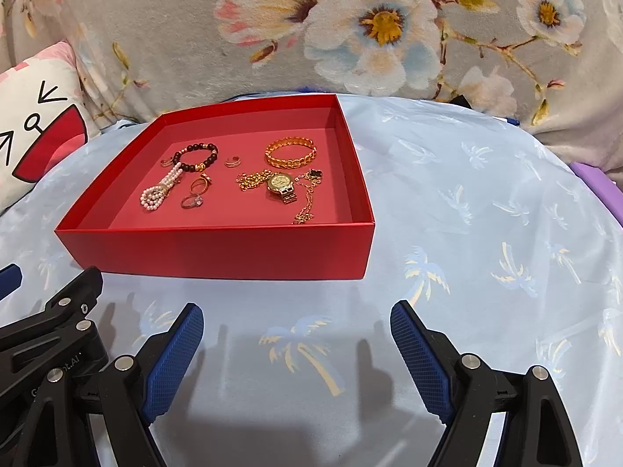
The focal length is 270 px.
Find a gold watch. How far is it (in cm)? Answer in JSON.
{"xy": [279, 182], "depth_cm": 23.4}
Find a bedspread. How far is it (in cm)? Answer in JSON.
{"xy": [299, 407], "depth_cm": 11.6}
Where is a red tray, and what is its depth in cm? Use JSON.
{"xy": [240, 234], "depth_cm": 14.6}
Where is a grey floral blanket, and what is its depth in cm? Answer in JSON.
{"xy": [267, 9], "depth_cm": 31.1}
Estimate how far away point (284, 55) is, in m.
0.38
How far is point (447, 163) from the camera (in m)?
0.27
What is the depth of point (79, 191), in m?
0.30
